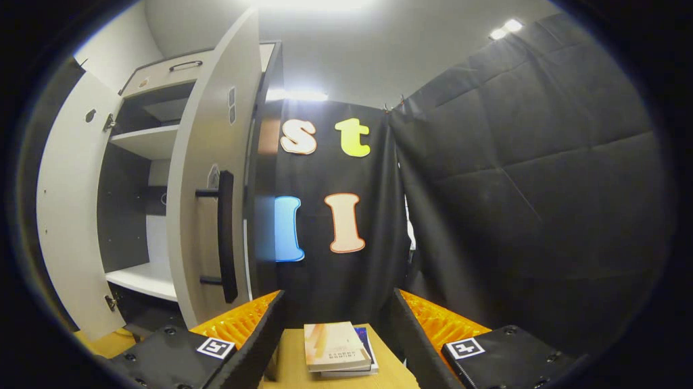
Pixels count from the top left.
In the real scene, the point at (x=395, y=234) and the point at (x=227, y=132) are separated by 87.5 centimeters, point to point.
In this image, the depth of the point at (x=252, y=108) is roughly 37.2 centimeters.
Along the camera's viewing axis, the point at (x=397, y=273) is 92.4 centimeters out.
